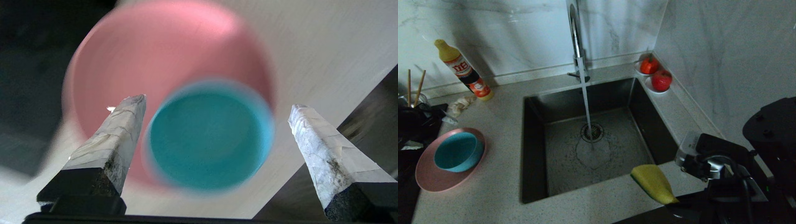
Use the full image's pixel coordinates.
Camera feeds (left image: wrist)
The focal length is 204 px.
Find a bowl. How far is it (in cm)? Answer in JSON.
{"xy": [208, 140], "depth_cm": 23.5}
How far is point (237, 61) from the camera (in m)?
0.207
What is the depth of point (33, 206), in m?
0.261
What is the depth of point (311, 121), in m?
0.104
